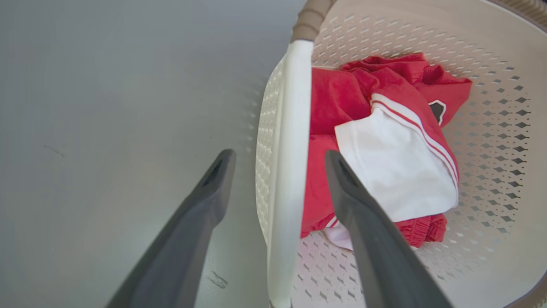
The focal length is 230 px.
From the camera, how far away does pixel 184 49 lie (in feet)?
0.653

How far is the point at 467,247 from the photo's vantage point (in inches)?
8.77

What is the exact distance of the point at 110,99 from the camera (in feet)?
0.614

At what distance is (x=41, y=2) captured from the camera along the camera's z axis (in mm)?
159

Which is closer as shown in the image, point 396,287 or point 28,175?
point 396,287

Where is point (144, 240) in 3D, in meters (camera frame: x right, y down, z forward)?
(-0.122, 0.082, 0.213)

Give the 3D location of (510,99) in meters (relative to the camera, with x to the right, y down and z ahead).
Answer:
(0.232, -0.053, 0.207)

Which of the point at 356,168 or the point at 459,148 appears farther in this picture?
the point at 459,148

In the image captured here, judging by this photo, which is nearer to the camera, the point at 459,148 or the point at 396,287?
the point at 396,287

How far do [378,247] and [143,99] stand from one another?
0.210 meters

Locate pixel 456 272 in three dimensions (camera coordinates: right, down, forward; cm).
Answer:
(16.7, 10.9, 20.3)

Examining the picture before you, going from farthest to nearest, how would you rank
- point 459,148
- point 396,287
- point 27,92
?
point 459,148 → point 27,92 → point 396,287

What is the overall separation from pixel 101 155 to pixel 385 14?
25.0cm

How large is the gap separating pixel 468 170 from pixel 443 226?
81mm

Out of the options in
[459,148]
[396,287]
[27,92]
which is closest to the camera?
[396,287]

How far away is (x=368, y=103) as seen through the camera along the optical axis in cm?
19.0

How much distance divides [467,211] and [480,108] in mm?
113

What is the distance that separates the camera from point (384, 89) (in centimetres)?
19.1

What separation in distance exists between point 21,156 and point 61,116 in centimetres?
4.6

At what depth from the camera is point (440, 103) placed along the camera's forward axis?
0.219 meters

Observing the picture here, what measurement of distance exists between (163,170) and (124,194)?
0.132 ft

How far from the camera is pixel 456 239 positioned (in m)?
0.234

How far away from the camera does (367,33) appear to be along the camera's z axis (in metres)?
0.166
